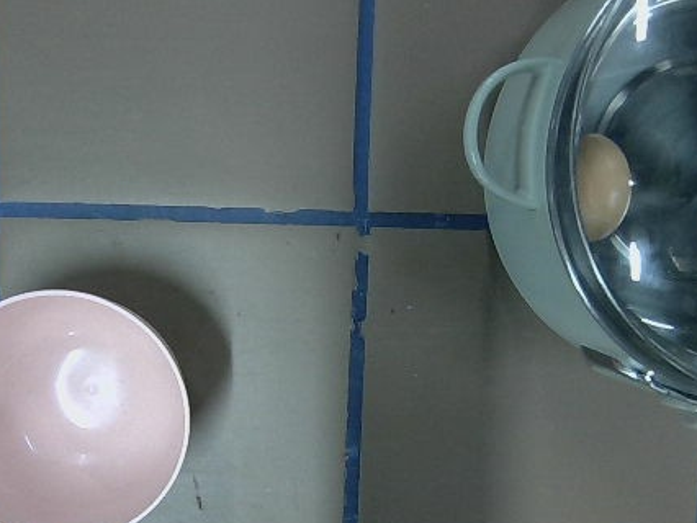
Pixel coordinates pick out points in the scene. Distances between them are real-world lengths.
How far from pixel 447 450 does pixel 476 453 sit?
0.020 m

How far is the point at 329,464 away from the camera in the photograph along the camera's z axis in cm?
50.2

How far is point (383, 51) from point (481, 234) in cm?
13.2

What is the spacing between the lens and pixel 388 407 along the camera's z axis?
501mm

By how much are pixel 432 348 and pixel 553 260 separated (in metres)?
0.143

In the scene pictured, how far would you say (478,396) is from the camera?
504 millimetres

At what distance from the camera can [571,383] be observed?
0.507 metres

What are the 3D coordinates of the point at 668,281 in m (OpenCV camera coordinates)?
(0.190, 0.012, 0.463)

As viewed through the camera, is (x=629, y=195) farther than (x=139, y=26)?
No

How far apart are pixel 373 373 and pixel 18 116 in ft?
0.919

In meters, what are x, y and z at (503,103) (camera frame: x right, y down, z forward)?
(0.084, -0.086, 0.424)

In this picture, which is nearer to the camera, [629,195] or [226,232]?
[629,195]

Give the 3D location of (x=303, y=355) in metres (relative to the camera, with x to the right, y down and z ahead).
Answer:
(-0.030, 0.062, 0.495)

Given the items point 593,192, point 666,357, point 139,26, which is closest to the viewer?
point 666,357

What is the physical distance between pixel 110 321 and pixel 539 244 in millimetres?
257

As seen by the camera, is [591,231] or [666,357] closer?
[666,357]

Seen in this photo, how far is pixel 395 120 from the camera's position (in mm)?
487

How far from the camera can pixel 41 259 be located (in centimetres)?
48.0

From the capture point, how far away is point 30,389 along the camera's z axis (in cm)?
47.1

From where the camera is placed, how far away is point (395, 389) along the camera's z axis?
0.500 metres

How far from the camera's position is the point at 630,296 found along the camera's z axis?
0.458 metres

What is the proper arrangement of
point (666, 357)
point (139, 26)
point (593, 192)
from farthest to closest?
1. point (139, 26)
2. point (593, 192)
3. point (666, 357)

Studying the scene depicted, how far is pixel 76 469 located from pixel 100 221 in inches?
6.33
